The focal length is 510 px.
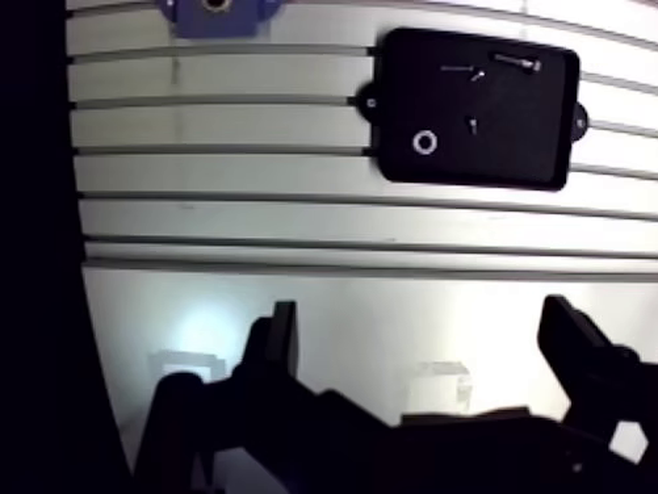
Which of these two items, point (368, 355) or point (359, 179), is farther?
point (368, 355)

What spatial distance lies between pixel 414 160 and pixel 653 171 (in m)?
0.293

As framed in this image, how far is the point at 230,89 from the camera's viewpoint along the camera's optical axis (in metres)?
0.469

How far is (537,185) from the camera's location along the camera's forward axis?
19.20 inches

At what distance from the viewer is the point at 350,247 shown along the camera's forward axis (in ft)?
1.750

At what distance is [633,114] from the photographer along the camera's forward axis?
0.471 metres

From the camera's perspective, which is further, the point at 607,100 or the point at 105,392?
the point at 105,392

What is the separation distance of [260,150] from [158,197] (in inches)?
4.83

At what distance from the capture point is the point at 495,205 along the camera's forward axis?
51.5 centimetres

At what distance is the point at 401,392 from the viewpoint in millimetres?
590

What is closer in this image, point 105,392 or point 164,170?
point 164,170

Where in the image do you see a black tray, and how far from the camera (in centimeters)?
(514, 150), 48.7 centimeters

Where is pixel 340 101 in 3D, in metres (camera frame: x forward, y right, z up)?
(0.480, 0.011, 0.142)

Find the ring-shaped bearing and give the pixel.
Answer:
(426, 142)

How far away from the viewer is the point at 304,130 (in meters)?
0.486

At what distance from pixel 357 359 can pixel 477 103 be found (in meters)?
0.311

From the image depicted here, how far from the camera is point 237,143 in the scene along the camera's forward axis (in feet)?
1.618

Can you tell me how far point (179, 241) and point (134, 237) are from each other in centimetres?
5.3

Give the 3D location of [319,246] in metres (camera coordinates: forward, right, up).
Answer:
(0.533, -0.010, 0.001)
